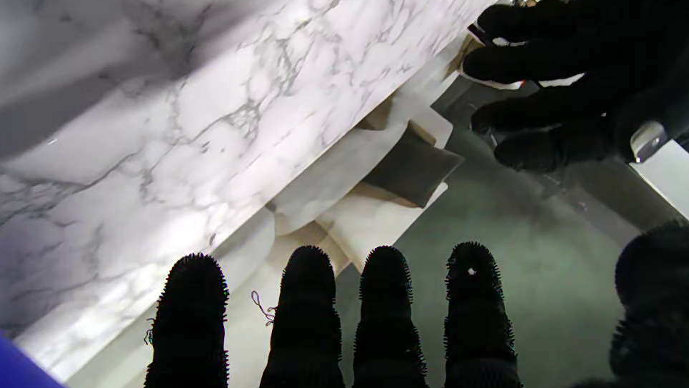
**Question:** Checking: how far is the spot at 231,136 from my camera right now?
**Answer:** about 28.2 centimeters

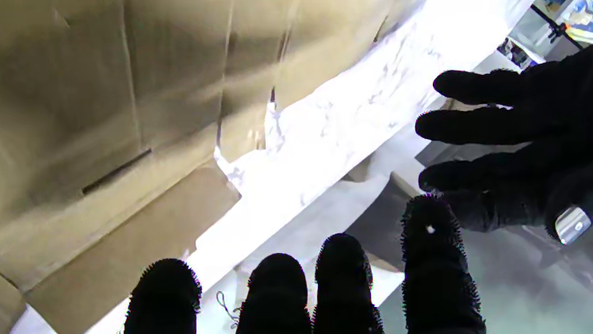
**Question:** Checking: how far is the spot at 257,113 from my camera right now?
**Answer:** about 23.4 centimeters

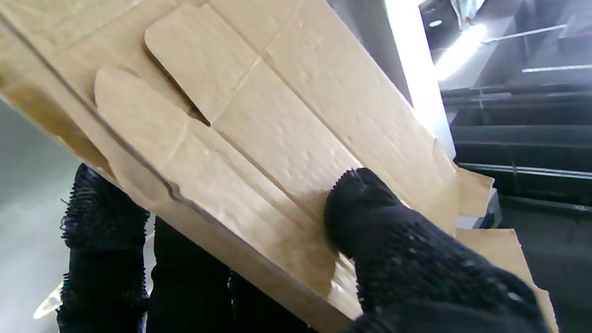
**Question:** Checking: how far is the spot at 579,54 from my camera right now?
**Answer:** about 336.9 centimeters

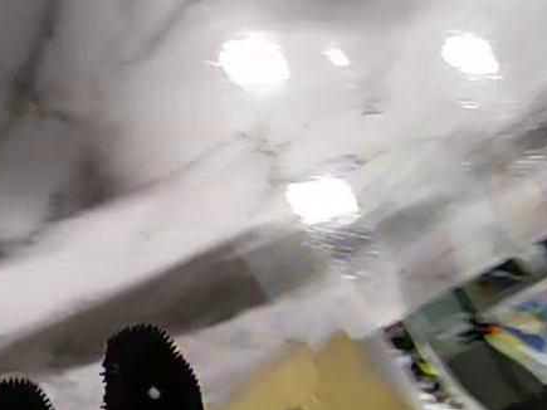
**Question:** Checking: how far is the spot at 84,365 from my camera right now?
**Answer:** about 34.1 centimeters

